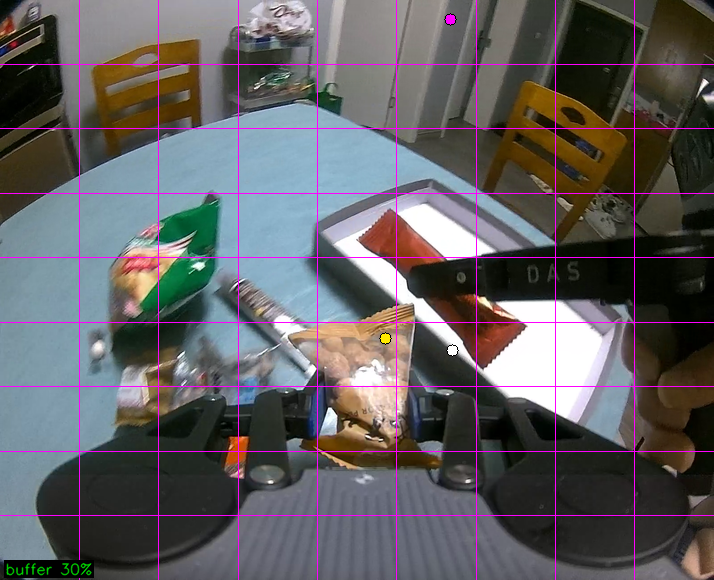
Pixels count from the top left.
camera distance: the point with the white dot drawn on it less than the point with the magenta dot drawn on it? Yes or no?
Yes
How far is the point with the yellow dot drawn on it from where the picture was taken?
0.14 metres
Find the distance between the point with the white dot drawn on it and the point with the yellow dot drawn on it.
0.13 metres
